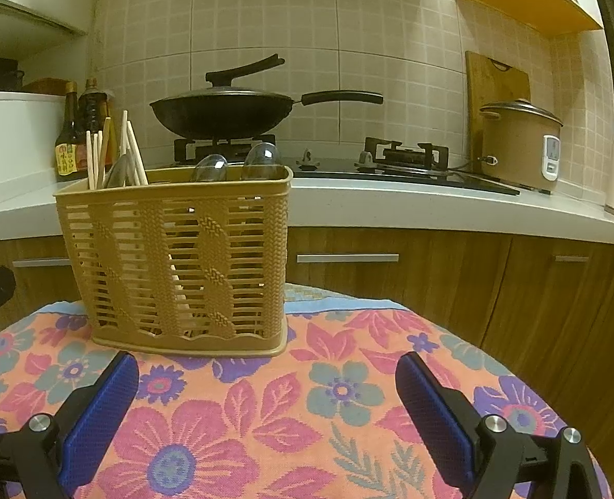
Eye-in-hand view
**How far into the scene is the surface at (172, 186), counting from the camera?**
roughly 0.191m

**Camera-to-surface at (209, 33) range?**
roughly 0.778m

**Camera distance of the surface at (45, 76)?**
roughly 0.691m

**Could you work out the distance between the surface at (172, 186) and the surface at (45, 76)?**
roughly 1.100m

